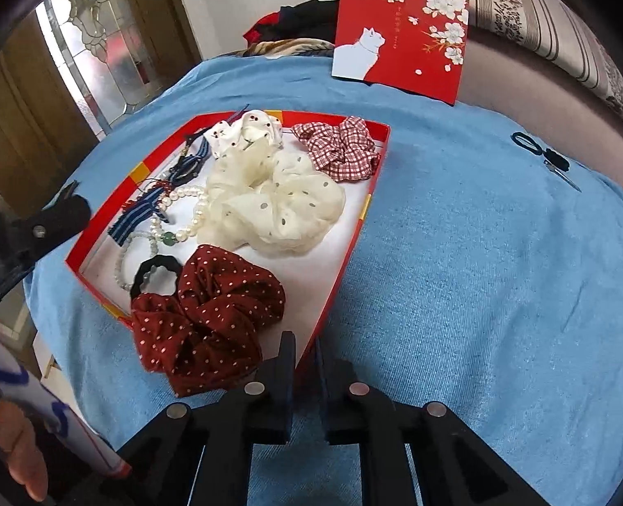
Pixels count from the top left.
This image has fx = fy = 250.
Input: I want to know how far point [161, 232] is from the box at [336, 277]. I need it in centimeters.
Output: 15.4
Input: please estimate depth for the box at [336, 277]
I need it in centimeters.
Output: 15.3
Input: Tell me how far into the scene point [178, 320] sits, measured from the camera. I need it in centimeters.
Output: 10.9
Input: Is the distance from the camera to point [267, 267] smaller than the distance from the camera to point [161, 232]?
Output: yes
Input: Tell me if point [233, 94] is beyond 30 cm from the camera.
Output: yes
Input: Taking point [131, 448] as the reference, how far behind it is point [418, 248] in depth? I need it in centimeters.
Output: 13.2
